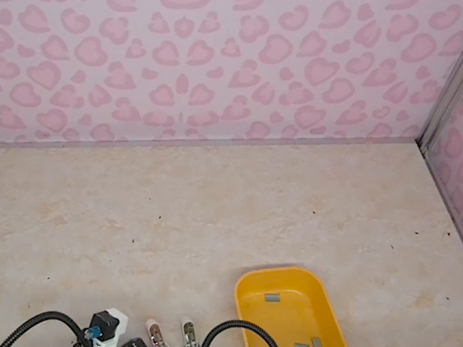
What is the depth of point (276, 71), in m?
1.12
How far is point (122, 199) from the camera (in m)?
1.14
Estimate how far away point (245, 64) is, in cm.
110.9
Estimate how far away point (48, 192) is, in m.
1.15
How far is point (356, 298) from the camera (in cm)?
97.5
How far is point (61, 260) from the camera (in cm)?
103.6
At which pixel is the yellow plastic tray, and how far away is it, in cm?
(293, 305), 96.2 cm
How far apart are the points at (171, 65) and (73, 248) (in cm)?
44.4
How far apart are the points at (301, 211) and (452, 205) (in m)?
0.37
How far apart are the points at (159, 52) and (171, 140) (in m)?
0.25
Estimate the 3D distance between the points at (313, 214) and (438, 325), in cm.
31.4
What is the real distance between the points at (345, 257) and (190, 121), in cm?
46.4
